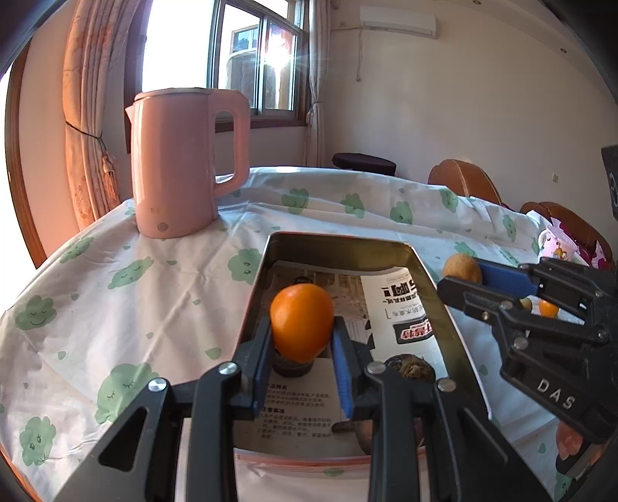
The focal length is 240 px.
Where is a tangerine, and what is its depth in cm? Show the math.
Position in the image: (301, 309)
Endpoints: (298, 284), (308, 362)
Span in pixels = sqrt((308 - 298)**2 + (362 - 284)**2) = 79 px
True span ~ 3.8 cm
Depth = focal length * true span / span in pixels = 240 * 3.8 / 79 = 11.5 cm
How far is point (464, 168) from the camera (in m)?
1.160
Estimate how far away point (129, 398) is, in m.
0.115
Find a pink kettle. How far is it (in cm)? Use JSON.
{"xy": [177, 190], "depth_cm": 28.3}
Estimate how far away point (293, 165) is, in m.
2.100
